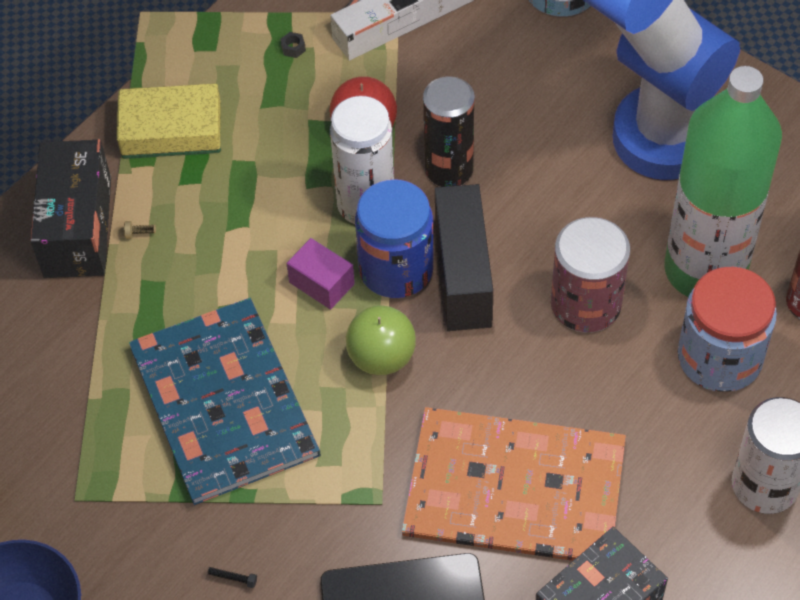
Taking depth into account, what's the distance between the box near (71, 209) and the jar near (727, 329)? Measure in m. Tell me briefly.

I'd say 0.68 m.

Find the depth of the box near (71, 209). Measure in m. Tell me briefly.

The depth is 1.87 m.

Estimate, in the real 3D scene, the distance from the spot at (551, 434) to the spot at (150, 73). Measure in m. Tell me briefly.

That's roughly 0.64 m.

